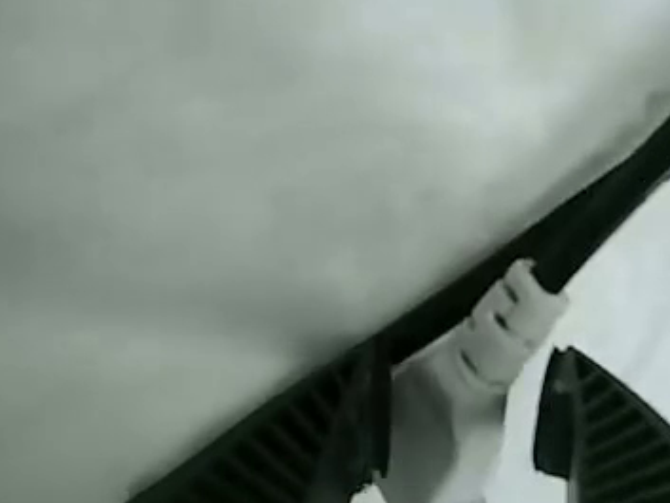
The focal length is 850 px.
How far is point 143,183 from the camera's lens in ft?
0.355

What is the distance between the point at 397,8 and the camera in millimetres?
93

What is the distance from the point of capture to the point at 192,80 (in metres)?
0.099

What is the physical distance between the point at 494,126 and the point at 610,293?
35mm

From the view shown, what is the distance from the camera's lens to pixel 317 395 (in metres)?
0.118

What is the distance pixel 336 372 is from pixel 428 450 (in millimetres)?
20

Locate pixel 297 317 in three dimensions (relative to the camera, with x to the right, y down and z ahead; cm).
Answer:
(-0.5, 0.9, 12.3)

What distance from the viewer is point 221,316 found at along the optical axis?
0.122m

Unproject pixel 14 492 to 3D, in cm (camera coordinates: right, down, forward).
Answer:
(-5.2, 3.9, 14.7)

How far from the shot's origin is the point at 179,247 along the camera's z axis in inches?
4.52

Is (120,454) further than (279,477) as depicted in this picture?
Yes

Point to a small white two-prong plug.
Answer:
(445, 452)

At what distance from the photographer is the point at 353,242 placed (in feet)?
0.375

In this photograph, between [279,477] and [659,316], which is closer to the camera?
[279,477]

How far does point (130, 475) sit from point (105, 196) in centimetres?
5.7

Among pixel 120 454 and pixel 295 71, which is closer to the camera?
pixel 295 71

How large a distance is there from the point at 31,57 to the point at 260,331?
0.047 metres

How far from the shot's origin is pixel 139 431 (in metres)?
0.138
